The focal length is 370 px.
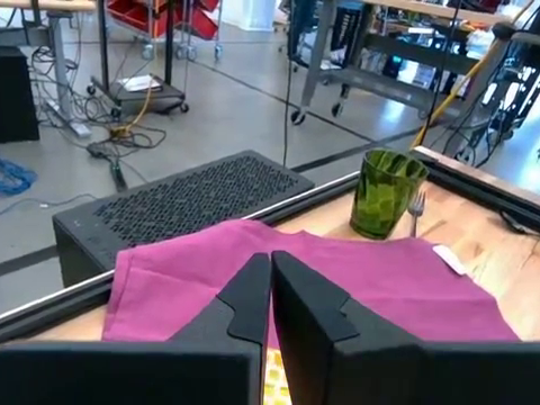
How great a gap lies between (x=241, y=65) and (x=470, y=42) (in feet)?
7.881

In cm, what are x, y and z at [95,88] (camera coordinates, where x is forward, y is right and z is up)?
(280.3, -139.8, 91.3)

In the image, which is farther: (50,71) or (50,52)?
(50,71)

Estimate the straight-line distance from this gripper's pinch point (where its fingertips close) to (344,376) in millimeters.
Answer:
56

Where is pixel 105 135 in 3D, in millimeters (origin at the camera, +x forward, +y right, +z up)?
(2364, -1108, 450)

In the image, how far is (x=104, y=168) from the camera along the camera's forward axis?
201.4 centimetres

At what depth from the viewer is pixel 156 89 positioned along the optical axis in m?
2.810

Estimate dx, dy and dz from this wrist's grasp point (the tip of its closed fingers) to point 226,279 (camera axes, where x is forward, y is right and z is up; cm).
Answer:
(32.6, -5.4, -7.2)

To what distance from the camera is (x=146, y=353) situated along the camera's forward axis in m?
0.033

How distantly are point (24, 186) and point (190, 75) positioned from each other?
2472 mm

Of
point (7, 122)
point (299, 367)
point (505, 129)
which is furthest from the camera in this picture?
point (505, 129)

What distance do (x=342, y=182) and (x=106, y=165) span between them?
175.3 centimetres

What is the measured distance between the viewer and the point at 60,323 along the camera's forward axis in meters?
0.347

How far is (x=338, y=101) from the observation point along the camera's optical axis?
3760 mm

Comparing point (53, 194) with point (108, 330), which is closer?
point (108, 330)

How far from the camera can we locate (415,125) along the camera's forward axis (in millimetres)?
3692

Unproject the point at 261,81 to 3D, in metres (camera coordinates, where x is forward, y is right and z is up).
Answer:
(3.906, -0.098, 1.288)

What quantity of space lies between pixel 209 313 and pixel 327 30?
3.240 m

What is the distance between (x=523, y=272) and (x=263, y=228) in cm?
39.1

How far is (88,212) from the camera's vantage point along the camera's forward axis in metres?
0.729

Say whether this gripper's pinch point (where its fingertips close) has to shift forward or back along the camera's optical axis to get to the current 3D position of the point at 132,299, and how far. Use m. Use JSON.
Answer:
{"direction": "forward", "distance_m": 0.263}

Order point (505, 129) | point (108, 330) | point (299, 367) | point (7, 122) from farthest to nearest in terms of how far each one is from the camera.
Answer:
1. point (505, 129)
2. point (7, 122)
3. point (108, 330)
4. point (299, 367)

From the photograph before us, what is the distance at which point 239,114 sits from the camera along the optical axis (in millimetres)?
3113

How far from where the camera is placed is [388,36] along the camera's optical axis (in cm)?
319.6

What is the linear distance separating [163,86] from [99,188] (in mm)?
1365

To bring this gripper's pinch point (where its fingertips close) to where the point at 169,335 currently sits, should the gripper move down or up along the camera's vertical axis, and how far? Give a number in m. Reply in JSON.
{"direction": "down", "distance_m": 0.112}

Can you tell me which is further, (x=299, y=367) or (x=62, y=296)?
(x=62, y=296)
